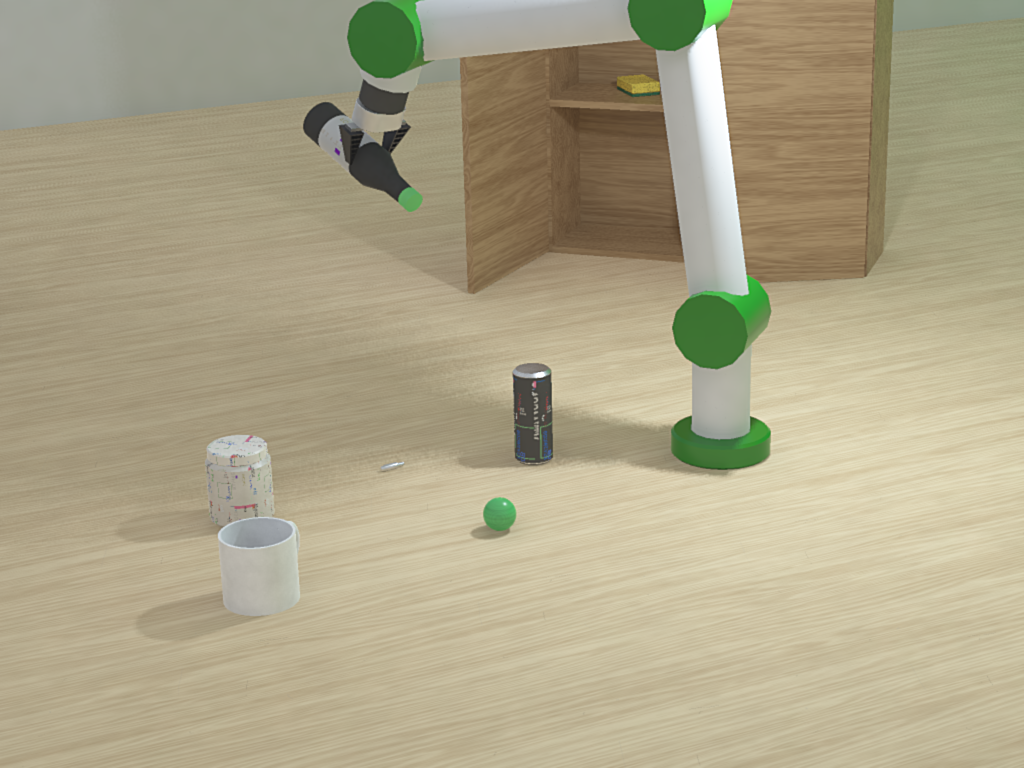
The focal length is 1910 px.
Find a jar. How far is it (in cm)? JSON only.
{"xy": [238, 479], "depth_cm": 242.4}
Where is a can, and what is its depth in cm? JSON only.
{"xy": [533, 413], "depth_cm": 260.2}
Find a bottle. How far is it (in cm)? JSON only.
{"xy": [367, 157], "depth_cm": 269.6}
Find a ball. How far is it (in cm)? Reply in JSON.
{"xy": [499, 514], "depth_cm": 240.5}
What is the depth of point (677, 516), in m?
2.458
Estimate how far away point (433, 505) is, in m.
2.511
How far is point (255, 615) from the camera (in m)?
2.221
